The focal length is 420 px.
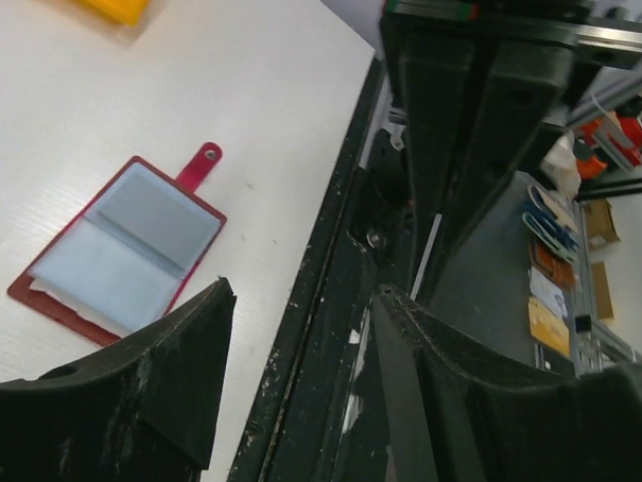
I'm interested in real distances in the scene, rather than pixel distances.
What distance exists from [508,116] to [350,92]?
51.1cm

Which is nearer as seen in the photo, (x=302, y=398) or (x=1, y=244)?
(x=1, y=244)

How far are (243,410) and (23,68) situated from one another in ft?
1.150

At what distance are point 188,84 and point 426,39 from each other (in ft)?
1.245

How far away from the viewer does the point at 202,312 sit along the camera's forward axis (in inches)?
4.46

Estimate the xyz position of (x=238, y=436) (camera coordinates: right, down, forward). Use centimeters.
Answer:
(-6.9, 16.4, 34.6)

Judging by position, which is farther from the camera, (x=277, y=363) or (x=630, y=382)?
(x=277, y=363)

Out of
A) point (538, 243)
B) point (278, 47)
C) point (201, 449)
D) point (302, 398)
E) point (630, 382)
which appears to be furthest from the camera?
point (538, 243)

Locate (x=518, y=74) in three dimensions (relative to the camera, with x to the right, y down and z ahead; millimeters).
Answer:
(58, -49, 120)

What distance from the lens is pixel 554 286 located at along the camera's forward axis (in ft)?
2.407

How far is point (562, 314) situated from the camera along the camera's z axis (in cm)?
71.6

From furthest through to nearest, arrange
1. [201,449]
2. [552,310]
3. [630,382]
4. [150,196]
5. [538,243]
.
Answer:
[538,243] > [552,310] > [150,196] > [201,449] > [630,382]

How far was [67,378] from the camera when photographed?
6.8 centimetres

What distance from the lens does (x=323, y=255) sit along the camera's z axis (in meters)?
0.472

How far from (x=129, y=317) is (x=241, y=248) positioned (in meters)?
0.125

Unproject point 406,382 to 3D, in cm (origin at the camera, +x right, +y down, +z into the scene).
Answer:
(2.0, 3.3, 9.7)

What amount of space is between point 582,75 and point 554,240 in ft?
2.308

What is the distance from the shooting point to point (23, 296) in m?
0.295

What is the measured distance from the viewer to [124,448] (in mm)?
70

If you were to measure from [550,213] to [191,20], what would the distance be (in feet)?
2.300

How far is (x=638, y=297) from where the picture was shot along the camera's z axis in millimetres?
2046

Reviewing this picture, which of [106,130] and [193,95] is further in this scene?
[193,95]

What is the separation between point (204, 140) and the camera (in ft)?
1.425
